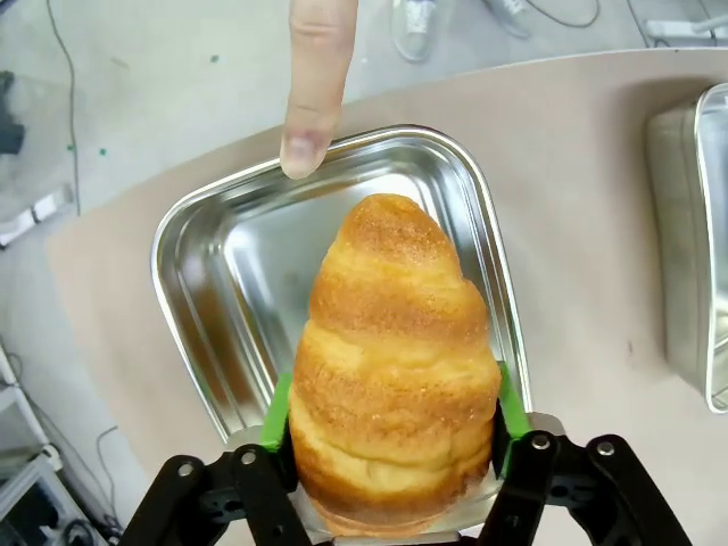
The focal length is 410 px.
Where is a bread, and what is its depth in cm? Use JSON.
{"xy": [395, 387], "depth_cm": 9.4}
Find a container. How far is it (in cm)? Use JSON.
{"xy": [688, 135], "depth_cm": 13.9}
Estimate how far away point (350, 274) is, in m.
0.10
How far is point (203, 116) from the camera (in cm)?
100.4
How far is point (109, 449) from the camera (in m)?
1.20
